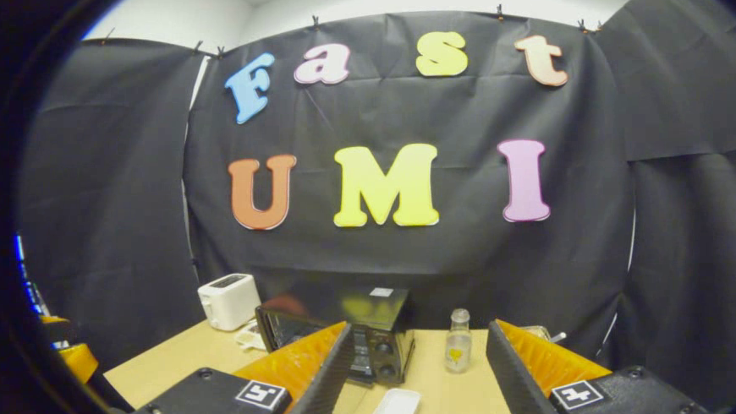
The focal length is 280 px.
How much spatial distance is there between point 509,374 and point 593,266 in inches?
35.85

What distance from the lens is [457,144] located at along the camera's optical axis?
83.0cm

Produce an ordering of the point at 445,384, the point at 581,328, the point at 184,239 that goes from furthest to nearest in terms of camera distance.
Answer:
the point at 184,239 → the point at 581,328 → the point at 445,384

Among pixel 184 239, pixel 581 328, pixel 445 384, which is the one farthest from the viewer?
pixel 184 239

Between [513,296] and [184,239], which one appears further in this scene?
[184,239]

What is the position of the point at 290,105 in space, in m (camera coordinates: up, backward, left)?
(0.449, -0.967, 0.315)

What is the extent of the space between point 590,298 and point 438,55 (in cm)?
115.9

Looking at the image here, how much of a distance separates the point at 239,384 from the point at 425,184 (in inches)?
33.06

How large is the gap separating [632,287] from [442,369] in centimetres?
74.6

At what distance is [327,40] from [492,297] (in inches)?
52.52

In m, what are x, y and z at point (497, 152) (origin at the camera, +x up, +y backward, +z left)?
(0.207, -0.785, -0.409)

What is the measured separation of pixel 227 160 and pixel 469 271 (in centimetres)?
105.9

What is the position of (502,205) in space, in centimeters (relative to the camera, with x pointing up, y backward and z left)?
(0.9, -77.3, -41.6)

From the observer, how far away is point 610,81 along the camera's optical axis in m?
0.625

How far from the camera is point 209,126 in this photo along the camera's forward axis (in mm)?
1047

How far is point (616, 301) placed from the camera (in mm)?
613

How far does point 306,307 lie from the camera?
57.3cm

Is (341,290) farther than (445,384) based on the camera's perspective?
Yes

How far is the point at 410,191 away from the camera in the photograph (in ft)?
2.870

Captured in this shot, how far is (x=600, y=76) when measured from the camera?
0.643m

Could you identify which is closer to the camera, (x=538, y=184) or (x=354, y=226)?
(x=538, y=184)

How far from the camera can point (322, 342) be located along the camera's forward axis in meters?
0.123

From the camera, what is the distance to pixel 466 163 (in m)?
0.818
